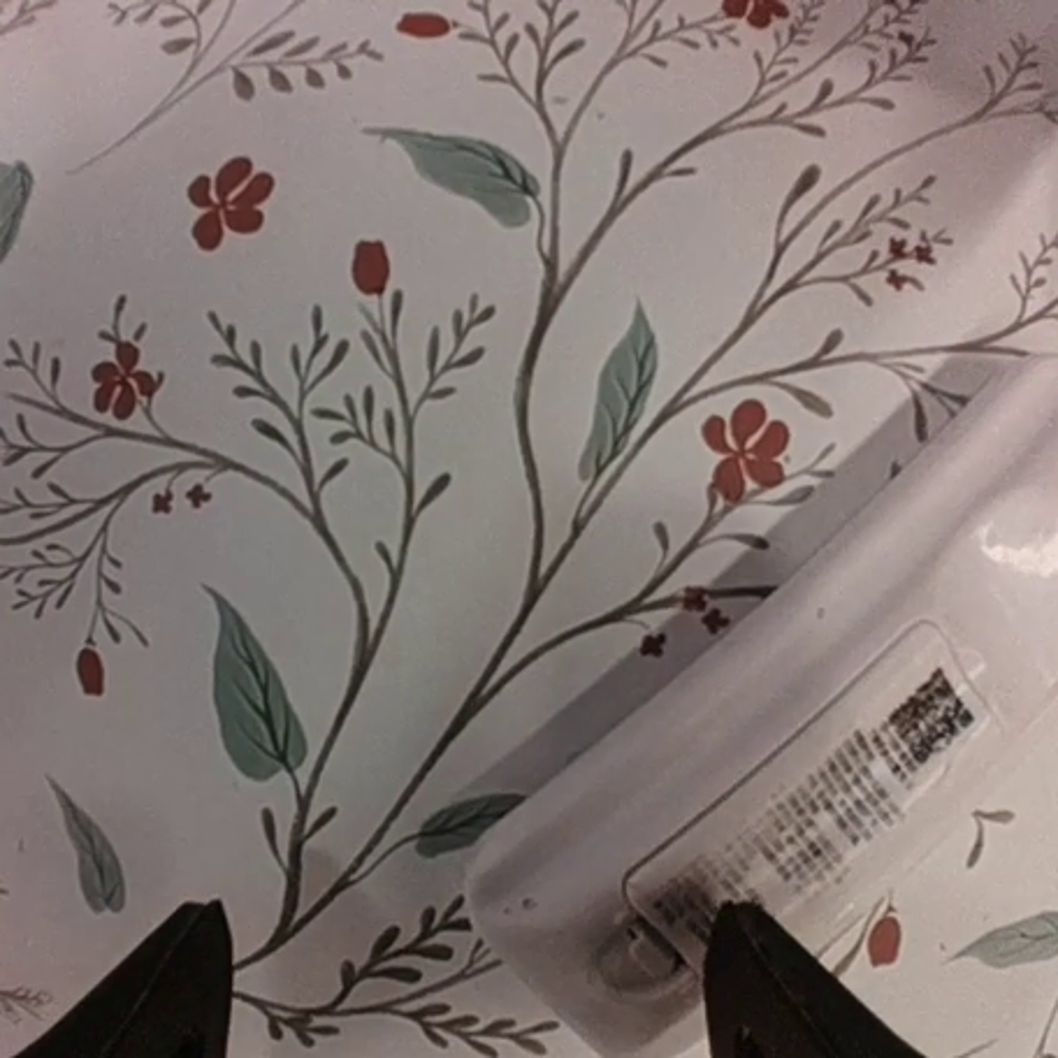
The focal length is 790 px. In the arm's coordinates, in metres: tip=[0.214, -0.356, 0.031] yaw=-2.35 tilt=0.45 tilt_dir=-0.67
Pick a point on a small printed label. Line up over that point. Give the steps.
Small printed label: pixel (790, 829)
Going straight down, the gripper lands at: (473, 914)
Error right in the picture ~ 0.043 m
Error up in the picture ~ 0.015 m
Picture right, in the arm's axes = (cos(yaw), sin(yaw)) = (cos(-2.35), sin(-2.35)) = (-0.703, -0.711)
Picture up, in the arm's axes = (-sin(yaw), cos(yaw)) = (0.711, -0.703)
Move = error right * picture right + error up * picture up = 0.043 * (-0.703, -0.711) + 0.015 * (0.711, -0.703) = (-0.020, -0.041) m
Target = tip + move = (0.214, -0.356) + (-0.020, -0.041) = (0.194, -0.397) m
Length of the move = sqrt((-0.020)**2 + (-0.041)**2) = 0.046 m
Lined up before the move (within 0.02 m)? 0.046 >= 0.02, so no
